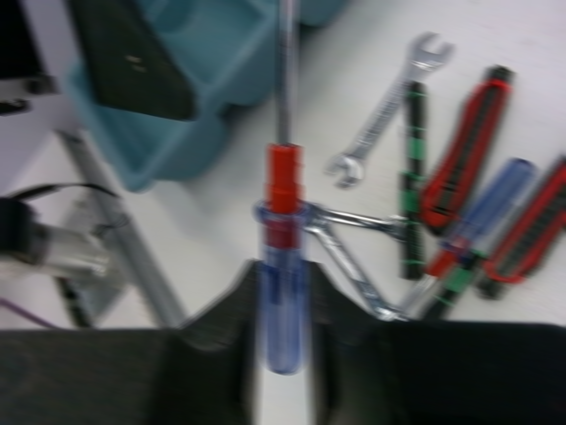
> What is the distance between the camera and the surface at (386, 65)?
about 37.1 cm
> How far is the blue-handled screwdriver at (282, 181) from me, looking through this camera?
about 12.0 cm
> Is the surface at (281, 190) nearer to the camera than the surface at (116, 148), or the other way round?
the surface at (281, 190)
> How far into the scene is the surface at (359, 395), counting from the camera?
about 4.2 cm
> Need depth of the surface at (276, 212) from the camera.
about 12.4 cm
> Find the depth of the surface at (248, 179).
about 41.7 cm
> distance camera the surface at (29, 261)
about 40.4 cm
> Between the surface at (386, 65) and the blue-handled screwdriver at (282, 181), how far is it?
about 31.2 cm
